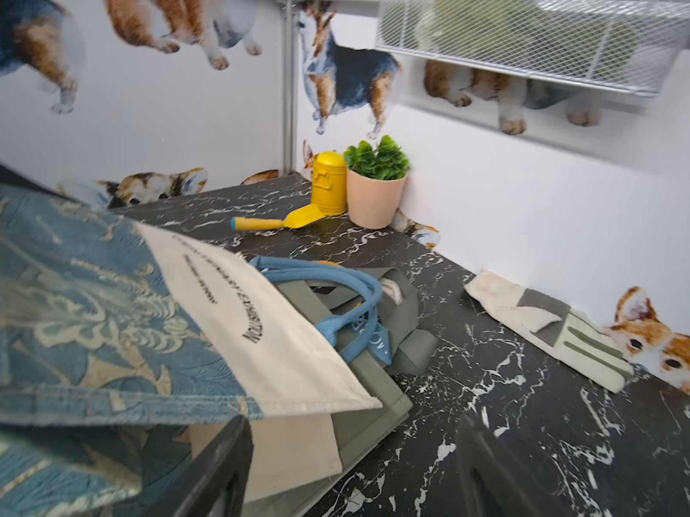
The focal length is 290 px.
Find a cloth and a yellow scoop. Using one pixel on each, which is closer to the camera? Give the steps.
Cloth: at (557, 328), depth ~ 46.6 cm
Yellow scoop: at (303, 217), depth ~ 65.0 cm
Comparison: 46.6 < 65.0
Answer: cloth
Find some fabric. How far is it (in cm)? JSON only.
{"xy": [93, 357], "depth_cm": 13.7}
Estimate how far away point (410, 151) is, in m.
0.65
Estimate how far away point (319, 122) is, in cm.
81.3
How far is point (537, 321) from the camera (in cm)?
47.1
